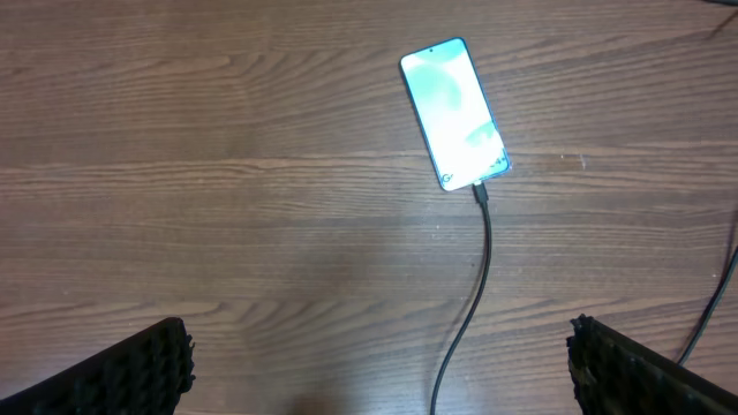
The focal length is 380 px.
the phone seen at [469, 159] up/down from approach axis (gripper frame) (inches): 2.2 down
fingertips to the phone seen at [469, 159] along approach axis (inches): 12.2
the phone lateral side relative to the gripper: right
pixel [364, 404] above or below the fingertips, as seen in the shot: below
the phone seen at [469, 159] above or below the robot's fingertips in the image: above
